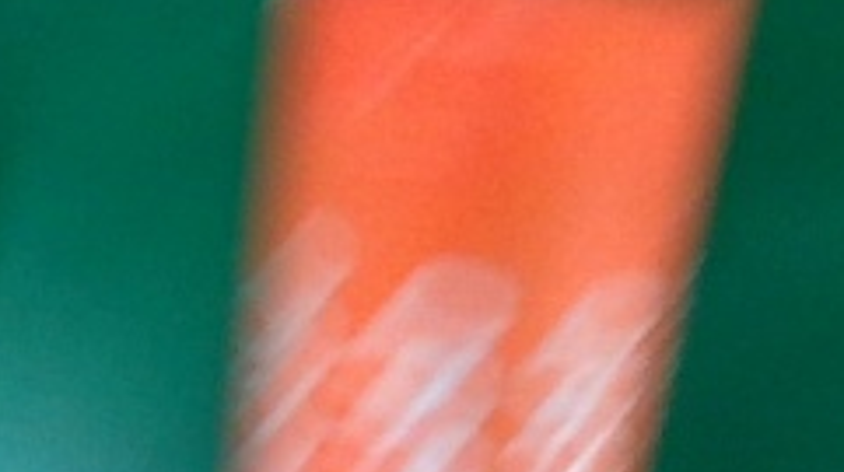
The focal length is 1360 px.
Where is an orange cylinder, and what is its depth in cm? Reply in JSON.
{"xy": [499, 103], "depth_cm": 15.5}
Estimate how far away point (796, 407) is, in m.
0.18
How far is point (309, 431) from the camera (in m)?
0.18
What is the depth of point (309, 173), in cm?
16.7
